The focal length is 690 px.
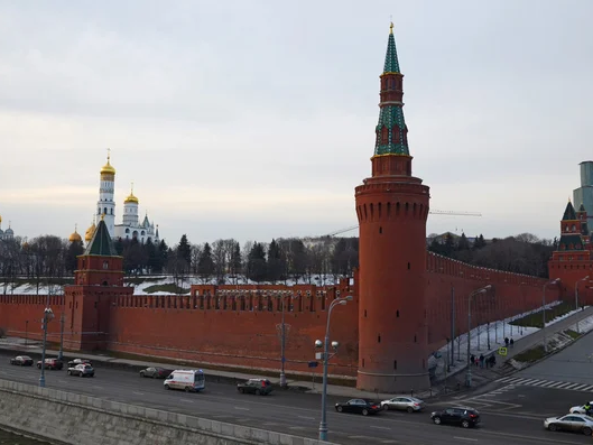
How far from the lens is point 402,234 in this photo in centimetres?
4723

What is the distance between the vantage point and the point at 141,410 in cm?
3297

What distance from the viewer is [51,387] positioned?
4526 cm

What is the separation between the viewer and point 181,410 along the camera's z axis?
35.9m

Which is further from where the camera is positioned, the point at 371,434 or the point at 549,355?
the point at 549,355

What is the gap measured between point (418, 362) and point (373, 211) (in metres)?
10.7

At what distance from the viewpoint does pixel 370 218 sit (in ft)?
158

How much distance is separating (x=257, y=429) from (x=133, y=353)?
44455 mm

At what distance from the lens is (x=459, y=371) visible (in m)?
53.2

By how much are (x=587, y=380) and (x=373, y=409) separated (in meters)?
23.5

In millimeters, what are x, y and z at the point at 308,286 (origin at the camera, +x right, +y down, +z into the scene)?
(1334, 6926, 74284)

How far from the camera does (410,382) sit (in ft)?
150

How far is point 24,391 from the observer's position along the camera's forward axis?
42.2 metres

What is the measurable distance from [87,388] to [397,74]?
99.9 ft

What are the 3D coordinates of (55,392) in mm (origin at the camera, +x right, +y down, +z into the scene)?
(-13960, 9871, 39453)

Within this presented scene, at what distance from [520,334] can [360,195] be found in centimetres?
3477

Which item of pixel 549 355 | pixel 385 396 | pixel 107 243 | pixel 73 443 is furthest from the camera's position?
pixel 107 243

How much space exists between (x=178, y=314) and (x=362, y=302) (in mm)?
23149

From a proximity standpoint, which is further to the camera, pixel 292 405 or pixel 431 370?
pixel 431 370

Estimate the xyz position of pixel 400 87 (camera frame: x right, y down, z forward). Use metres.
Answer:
(7.52, -9.70, 49.54)

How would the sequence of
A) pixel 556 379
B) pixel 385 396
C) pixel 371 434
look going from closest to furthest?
pixel 371 434 < pixel 385 396 < pixel 556 379

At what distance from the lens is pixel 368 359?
46.5 metres

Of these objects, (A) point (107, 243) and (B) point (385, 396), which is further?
(A) point (107, 243)
